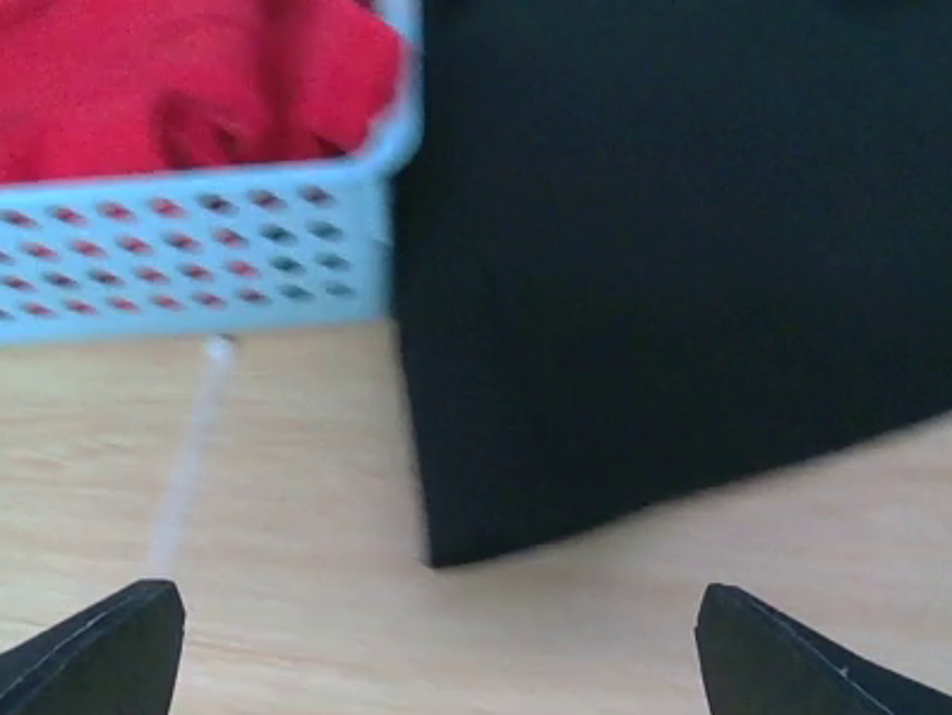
| the blue basket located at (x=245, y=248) lateral displacement from the gripper axis | 2.1in to the left |
| L/R offset from the gripper to the black cloth located at (x=766, y=188) | 4.6in to the right |
| fingertip plane to the black cloth located at (x=766, y=188) | 7.7in |
| fingertip approach offset of the blue basket | 6.3in |
